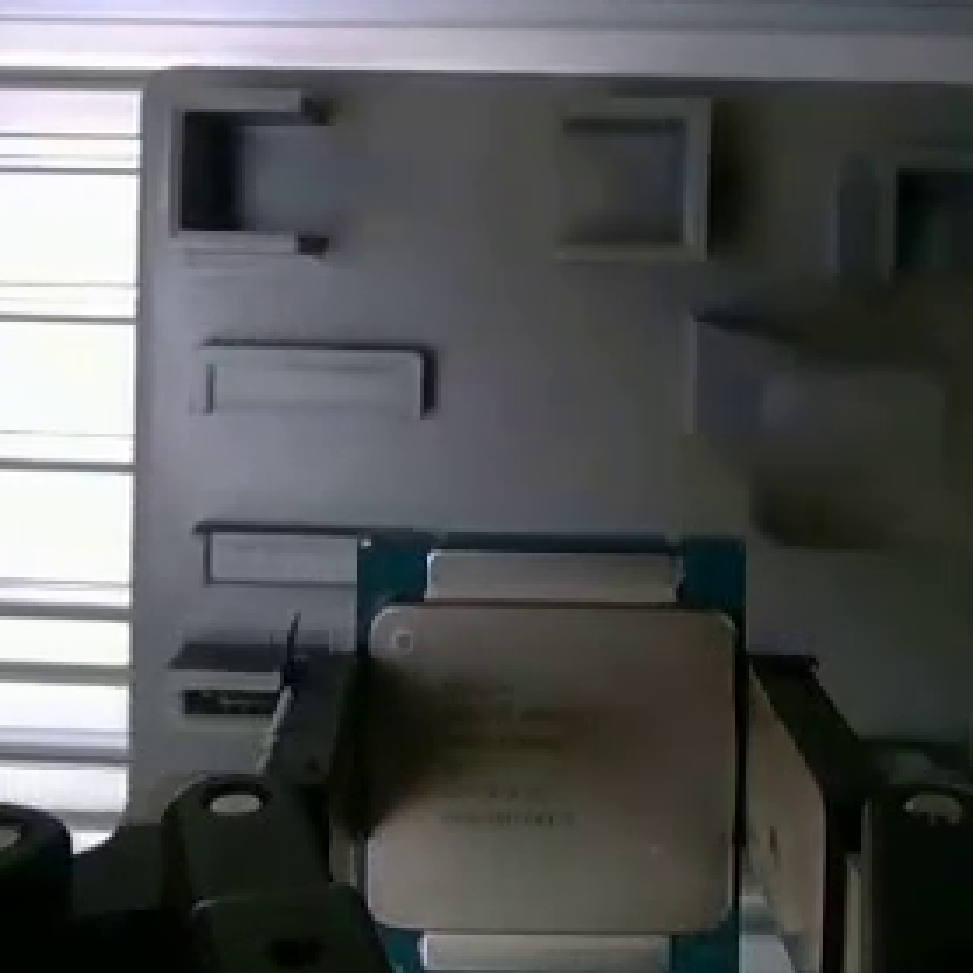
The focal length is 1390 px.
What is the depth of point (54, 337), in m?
0.367
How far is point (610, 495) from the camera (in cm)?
35.6
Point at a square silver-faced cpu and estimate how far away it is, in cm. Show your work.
Position in the image: (554, 740)
Edge pixels: (551, 607), (551, 936)
Size in the image = 936 − 607 = 329 px
Actual size ≈ 3.8 cm
Distance = focal length × actual size / size in the image = 1390 × 3.8 / 329 = 16.1 cm
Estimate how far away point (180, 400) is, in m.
0.358
